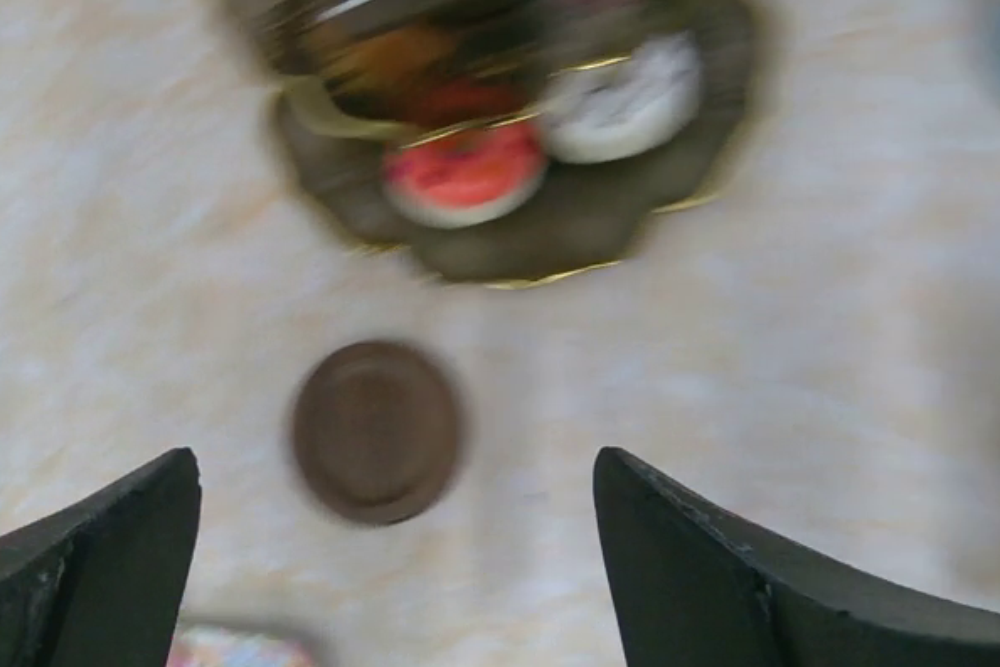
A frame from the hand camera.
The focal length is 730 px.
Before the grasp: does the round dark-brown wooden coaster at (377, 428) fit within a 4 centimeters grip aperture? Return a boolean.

false

